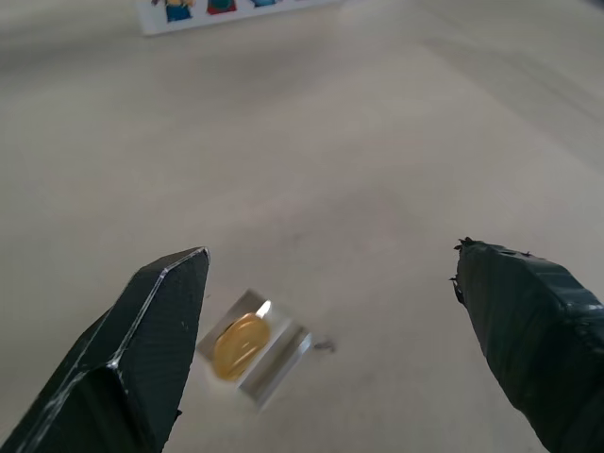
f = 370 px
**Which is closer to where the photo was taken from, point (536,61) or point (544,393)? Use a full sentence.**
In the comparison between point (536,61) and point (544,393), the closer to the camera is point (544,393).

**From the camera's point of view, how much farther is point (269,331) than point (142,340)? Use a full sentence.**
Behind point (142,340), at a greater camera distance, sits point (269,331), by 7.8 cm.

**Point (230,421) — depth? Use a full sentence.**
From where the picture was taken, point (230,421) is about 12.7 cm away.

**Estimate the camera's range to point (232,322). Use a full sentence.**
From the look of it, point (232,322) is 14.6 cm from the camera.

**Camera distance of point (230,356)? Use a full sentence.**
From the lens, point (230,356) is about 13.2 cm away.

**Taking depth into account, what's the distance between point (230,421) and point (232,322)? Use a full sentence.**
A string stretched from point (230,421) to point (232,322) would measure 3.5 cm.

